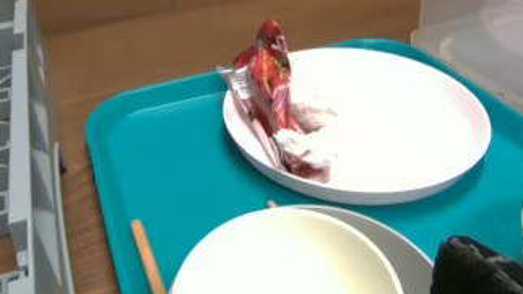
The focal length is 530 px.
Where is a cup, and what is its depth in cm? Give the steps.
Pixel: (288, 288)
Opposite edges: (174, 284), (400, 284)
Size in the image = 400 − 174 = 226 px
Physical size ≈ 7.7 cm
Depth = focal length × physical size / size in the image = 530 × 7.7 / 226 = 18.1 cm
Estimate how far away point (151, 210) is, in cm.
34.3
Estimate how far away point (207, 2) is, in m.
0.650
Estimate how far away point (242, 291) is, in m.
0.187
